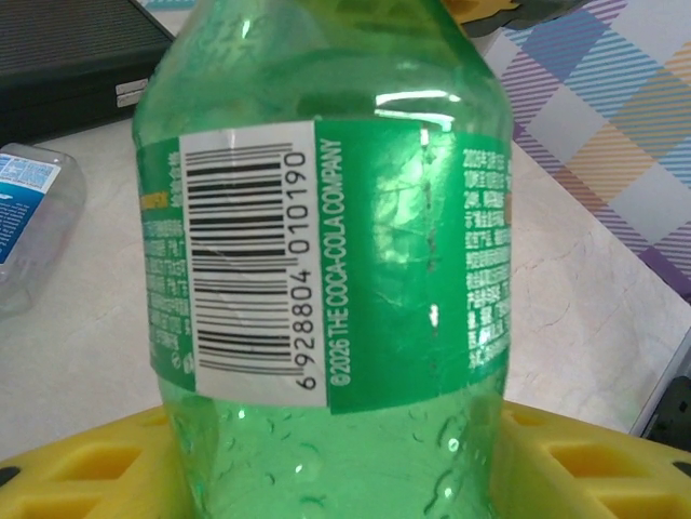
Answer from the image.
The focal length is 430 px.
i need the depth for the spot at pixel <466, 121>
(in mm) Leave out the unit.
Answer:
61
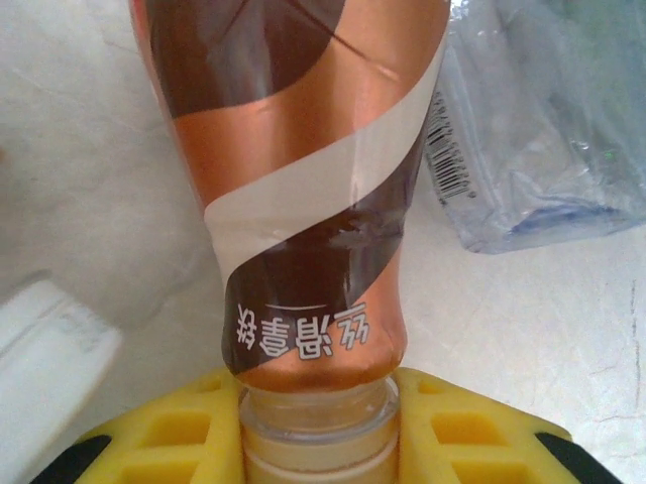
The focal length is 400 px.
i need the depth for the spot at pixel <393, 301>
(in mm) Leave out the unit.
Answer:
71
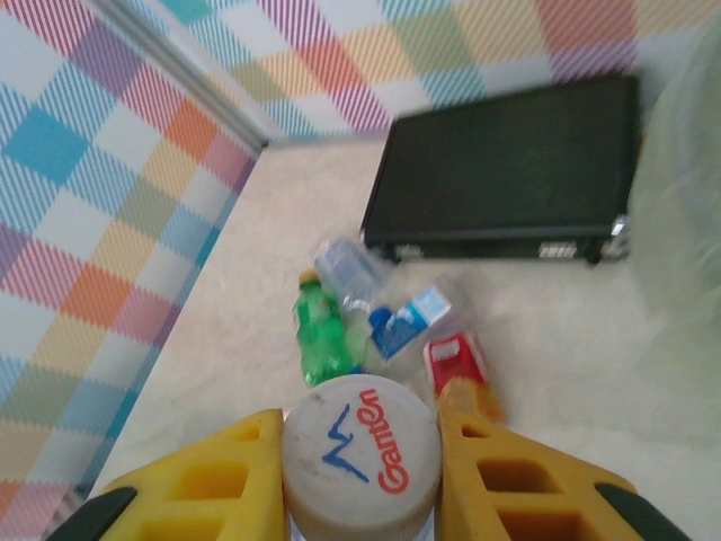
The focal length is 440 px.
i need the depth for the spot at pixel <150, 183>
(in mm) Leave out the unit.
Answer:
787
